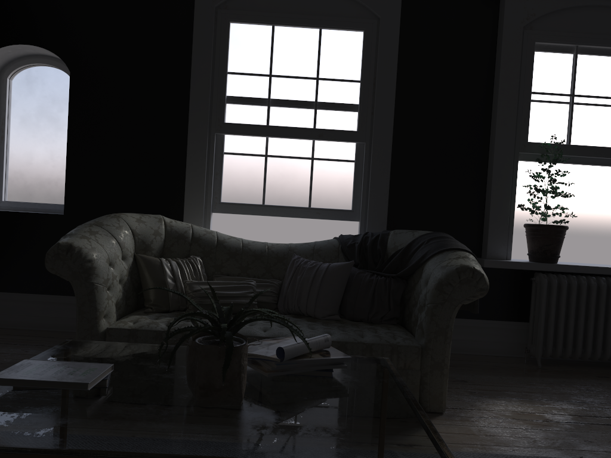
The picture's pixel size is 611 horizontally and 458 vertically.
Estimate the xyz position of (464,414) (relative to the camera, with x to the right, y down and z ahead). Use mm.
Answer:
(1001, 1104, 3332)

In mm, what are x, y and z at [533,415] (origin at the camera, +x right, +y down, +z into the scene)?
(1463, 1130, 3399)

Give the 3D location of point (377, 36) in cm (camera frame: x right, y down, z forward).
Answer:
(66, -184, 479)

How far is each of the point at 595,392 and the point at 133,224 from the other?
3692 millimetres

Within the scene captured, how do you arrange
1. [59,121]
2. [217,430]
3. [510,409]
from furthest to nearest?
[59,121], [510,409], [217,430]

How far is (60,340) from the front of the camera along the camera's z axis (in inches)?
180

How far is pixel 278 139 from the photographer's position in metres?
4.87

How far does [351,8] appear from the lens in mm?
4779

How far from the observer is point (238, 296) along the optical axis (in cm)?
381

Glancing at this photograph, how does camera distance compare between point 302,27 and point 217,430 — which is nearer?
point 217,430

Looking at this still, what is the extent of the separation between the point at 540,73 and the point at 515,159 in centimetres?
83

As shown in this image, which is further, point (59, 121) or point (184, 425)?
point (59, 121)

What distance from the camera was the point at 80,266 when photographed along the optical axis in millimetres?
3264

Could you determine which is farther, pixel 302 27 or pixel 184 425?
pixel 302 27

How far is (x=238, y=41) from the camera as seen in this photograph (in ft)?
15.7

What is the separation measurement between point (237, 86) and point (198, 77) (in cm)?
36

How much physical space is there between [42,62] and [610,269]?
5645mm

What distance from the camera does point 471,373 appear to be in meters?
4.30

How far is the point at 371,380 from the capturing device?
6.61ft

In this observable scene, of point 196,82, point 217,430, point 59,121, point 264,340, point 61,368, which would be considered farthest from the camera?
point 59,121

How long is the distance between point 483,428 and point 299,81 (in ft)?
10.7

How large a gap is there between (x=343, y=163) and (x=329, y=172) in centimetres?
16

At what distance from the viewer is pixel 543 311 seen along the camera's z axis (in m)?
4.61
